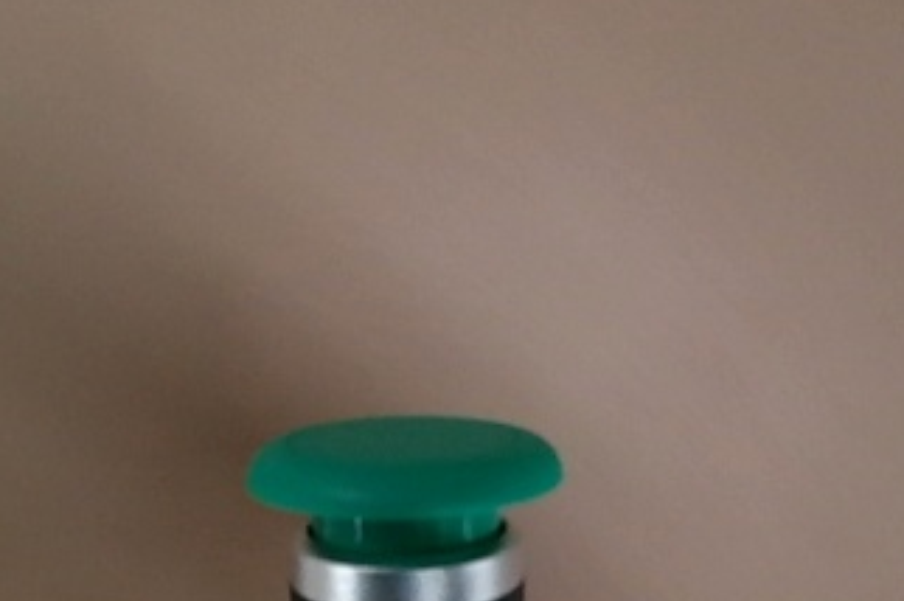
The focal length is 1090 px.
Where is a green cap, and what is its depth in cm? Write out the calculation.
Position in the image: (408, 470)
Endpoints: (251, 491), (546, 491)
Size in pixels = 546 - 251 = 295 px
True size ≈ 3.9 cm
Depth = focal length · true size / size in pixels = 1090 · 3.9 / 295 = 14.4 cm
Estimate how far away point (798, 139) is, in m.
0.325
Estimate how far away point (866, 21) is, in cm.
32.3
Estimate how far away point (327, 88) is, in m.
0.316
